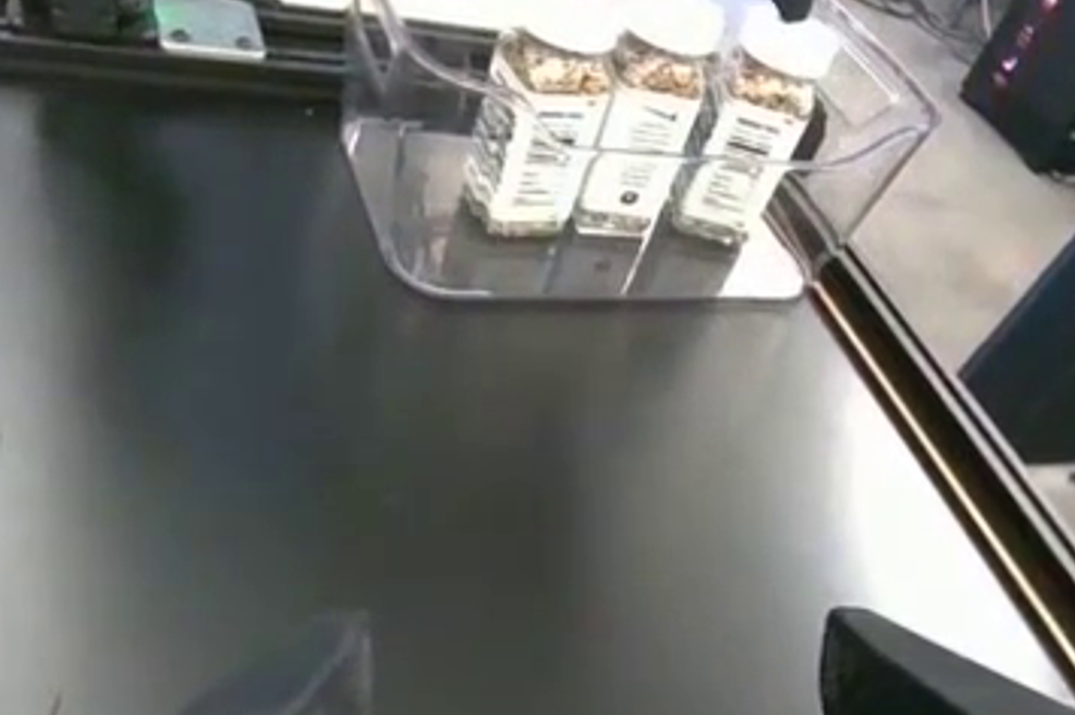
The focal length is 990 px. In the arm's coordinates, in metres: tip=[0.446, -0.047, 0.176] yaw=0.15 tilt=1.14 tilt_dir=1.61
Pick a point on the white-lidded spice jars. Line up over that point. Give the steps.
White-lidded spice jars: pixel (658, 113)
Where the gripper would land: below the picture
Offset right in the picture ≈ 0.074 m
Offset up in the picture ≈ 0.375 m
Picture right, in the arm's axes = (cos(yaw), sin(yaw)) = (cos(0.15), sin(0.15)) = (0.989, 0.149)
Picture up, in the arm's axes = (-sin(yaw), cos(yaw)) = (-0.149, 0.989)
Move = offset right · picture right + offset up · picture up = 0.074 · (0.989, 0.149) + 0.375 · (-0.149, 0.989) = (0.017, 0.382) m
Goal = tip + move = (0.446, -0.047) + (0.017, 0.382) = (0.463, 0.335) m
Length of the move = √(0.017² + 0.382²) = 0.382 m
Lined up to begin with (within 0.02 m)? 0.382 ≥ 0.02, so no
